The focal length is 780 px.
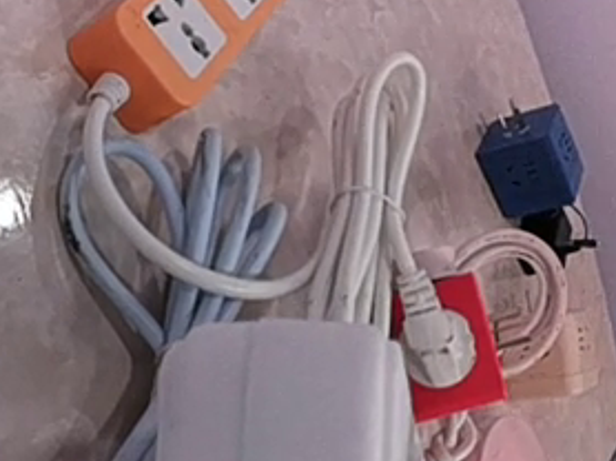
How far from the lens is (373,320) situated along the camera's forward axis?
325 mm

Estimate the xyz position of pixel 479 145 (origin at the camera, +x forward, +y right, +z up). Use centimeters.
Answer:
(58.3, 13.0, 6.6)

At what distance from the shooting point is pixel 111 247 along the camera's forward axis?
11.36 inches

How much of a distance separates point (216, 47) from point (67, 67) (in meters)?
0.06

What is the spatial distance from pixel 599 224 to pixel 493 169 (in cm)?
33.3

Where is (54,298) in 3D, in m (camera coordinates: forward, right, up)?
(0.264, -0.089, -0.023)

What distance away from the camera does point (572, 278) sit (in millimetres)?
714

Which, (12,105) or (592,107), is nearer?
(12,105)

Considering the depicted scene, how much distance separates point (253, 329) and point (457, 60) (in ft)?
1.73

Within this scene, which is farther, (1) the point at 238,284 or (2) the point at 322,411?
(1) the point at 238,284

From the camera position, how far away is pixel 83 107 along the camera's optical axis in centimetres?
29.3

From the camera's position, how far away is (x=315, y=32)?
0.44 metres

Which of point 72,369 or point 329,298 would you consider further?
point 329,298

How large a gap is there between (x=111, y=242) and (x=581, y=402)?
524mm

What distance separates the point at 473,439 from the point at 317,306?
0.18 m

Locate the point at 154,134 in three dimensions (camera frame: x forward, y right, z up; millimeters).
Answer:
(320, -63, 41)

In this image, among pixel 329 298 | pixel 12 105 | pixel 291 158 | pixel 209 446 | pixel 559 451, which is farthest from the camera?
pixel 559 451

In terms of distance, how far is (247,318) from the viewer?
0.31m

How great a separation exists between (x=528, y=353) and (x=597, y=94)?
1.517ft

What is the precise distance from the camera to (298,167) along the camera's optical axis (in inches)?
15.51

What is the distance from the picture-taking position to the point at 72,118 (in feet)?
0.94

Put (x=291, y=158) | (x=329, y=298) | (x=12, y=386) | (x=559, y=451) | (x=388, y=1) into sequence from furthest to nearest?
(x=559, y=451) > (x=388, y=1) > (x=291, y=158) > (x=329, y=298) > (x=12, y=386)

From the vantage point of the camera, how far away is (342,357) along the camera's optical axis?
0.309ft
